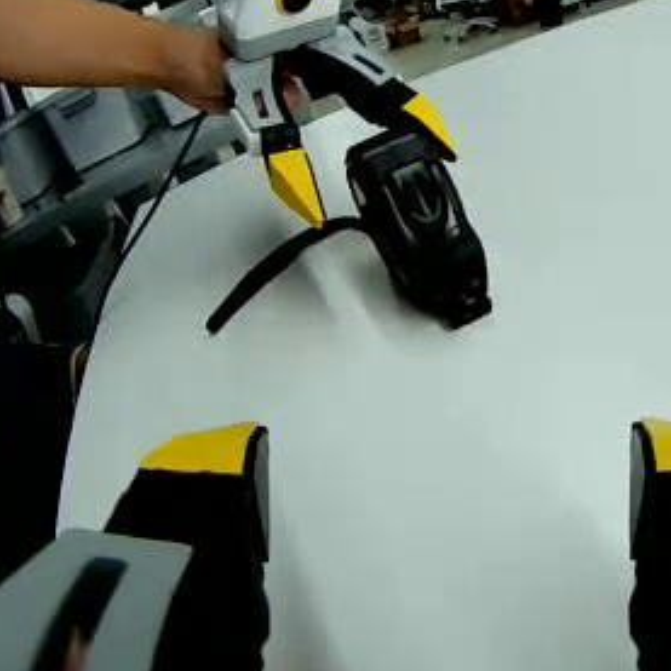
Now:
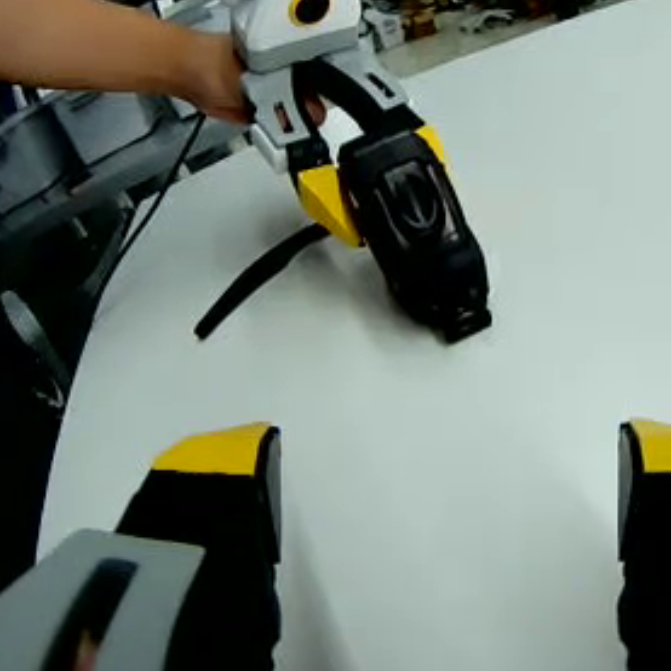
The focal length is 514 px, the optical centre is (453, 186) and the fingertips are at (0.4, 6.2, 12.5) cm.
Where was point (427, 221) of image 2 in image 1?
[433, 216]
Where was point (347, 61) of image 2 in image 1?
[332, 44]
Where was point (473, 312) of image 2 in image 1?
[475, 300]
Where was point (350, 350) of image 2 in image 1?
[356, 342]
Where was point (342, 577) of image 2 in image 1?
[336, 575]
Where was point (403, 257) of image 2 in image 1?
[410, 251]
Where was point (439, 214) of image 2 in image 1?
[443, 209]
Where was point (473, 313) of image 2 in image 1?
[475, 301]
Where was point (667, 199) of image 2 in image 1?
[654, 199]
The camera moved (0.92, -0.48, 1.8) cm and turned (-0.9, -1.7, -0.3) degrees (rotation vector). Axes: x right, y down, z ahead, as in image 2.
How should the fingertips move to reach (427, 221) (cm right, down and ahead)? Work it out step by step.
Match in image 1: (433, 216)
Lens distortion: small
With the camera's turn undone = (433, 216) rotated by (0.9, 1.7, 0.3) degrees = (448, 208)
Shift in x = 448 - 427 = 21 px
Pixels from centre = 448 - 453 = -5 px
Depth = (focal length * move right - pixels from centre * move ahead) / shift = (514 * 0.92 - (-5) * 1.8) / 21 = (472.88 - (-9)) / 21 = 481.88 / 21 = 22.9 cm
Right of the camera = (x - centre x) * depth / focal length = (427 - 453) * 22.9 / 514 = -1.2 cm
Down from the camera = (y - centre y) * depth / focal length = (221 - 186) * 22.9 / 514 = 1.6 cm
From the fingertips = (right, down, depth) - fingertips = (-1.2, 1.6, 22.9) - (0.4, 6.2, 12.5) = (-1.6, -4.6, 10.4) cm
Would the fingertips close on that exact spot? no
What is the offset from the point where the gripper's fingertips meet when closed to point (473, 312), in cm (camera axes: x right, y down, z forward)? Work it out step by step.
Match in image 1: (475, 300)
Lens distortion: small
With the camera's turn undone = (475, 300) rotated by (0.9, 1.7, 0.3) degrees = (490, 292)
Shift in y = 292 - 312 = -20 px
Pixels from centre = 292 - 186 = 106 px
Depth = (focal length * move down - pixels from centre * move ahead) / shift = (514 * (-0.48) - 106 * 1.8) / (-20) = (-246.72 - 190.8) / (-20) = -437.52 / (-20) = 21.9 cm
Right of the camera = (x - centre x) * depth / focal length = (473 - 453) * 21.9 / 514 = 0.9 cm
Down from the camera = (y - centre y) * depth / focal length = (312 - 186) * 21.9 / 514 = 5.4 cm
From the fingertips = (right, down, depth) - fingertips = (0.9, 5.4, 21.9) - (0.4, 6.2, 12.5) = (0.5, -0.8, 9.4) cm
Would the fingertips close on that exact spot? no
